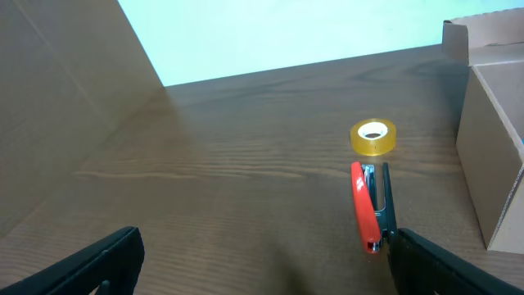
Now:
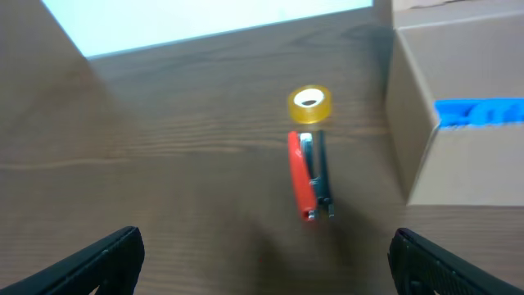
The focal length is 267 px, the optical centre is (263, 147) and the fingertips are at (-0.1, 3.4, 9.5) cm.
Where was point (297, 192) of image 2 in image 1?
[360, 222]
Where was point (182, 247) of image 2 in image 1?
[241, 264]
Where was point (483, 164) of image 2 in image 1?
out of view
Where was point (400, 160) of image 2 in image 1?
[477, 200]
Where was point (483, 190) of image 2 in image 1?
out of view
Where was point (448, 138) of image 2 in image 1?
out of view
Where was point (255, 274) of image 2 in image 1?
out of view
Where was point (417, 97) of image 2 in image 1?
[499, 131]
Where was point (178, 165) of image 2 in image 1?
[240, 186]
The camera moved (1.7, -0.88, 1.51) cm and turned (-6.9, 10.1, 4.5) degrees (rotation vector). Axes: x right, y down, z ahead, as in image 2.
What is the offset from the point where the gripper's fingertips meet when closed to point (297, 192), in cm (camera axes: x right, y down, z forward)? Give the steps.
Same point in image 1: (360, 222)
Lens distortion: small
With the camera's turn undone = (360, 222) rotated by (6.9, -10.1, -4.5) degrees = (312, 180)
Disparity in x = 312 - 297 = 15 px
Pixels from centre = 312 - 263 = 49 px
Depth = (focal length * move right - pixels from centre * move ahead) / disparity = (267 * 1.7 - 49 * 1.51) / 15 = (453.9 - 73.99) / 15 = 379.91 / 15 = 25.3 cm
Right of the camera = (x - centre x) * depth / focal length = (297 - 263) * 25.3 / 267 = 3.2 cm
Down from the camera = (y - centre y) * depth / focal length = (192 - 147) * 25.3 / 267 = 4.3 cm
From the fingertips = (right, down, depth) - fingertips = (3.2, 4.3, 25.3) - (-0.1, 3.4, 9.5) = (3.3, 0.9, 15.8) cm
Between the fingers? no
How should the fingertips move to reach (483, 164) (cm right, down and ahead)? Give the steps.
Same point in image 1: out of view, so can't triangulate
Depth: about 19.2 cm
Right of the camera: about 16.1 cm
Down from the camera: about 1.2 cm
From the fingertips = (right, down, depth) - fingertips = (16.1, 1.2, 19.2) - (-0.1, 3.4, 9.5) = (16.2, -2.2, 9.7) cm
Between the fingers? no
